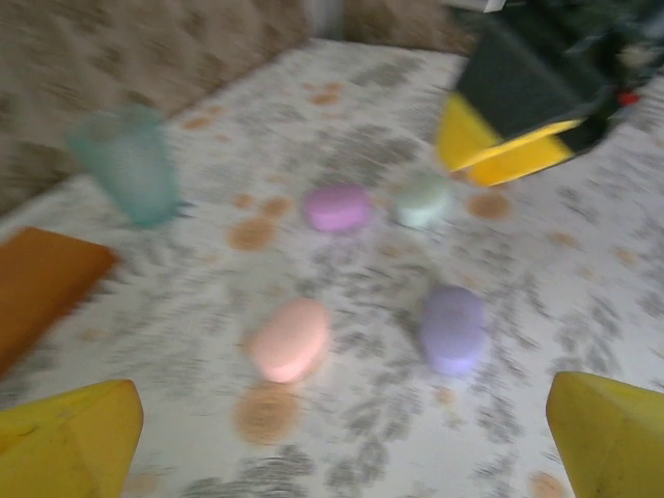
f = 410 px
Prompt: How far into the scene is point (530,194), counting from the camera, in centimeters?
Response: Depth: 37.7 cm.

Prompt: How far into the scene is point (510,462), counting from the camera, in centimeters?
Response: Depth: 21.9 cm.

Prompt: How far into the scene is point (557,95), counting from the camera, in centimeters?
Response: Depth: 16.4 cm.

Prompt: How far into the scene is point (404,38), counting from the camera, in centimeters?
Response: Depth: 72.7 cm.

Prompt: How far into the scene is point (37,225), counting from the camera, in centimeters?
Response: Depth: 42.5 cm.

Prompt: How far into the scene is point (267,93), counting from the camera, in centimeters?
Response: Depth: 60.6 cm.

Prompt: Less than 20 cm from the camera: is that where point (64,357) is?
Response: no

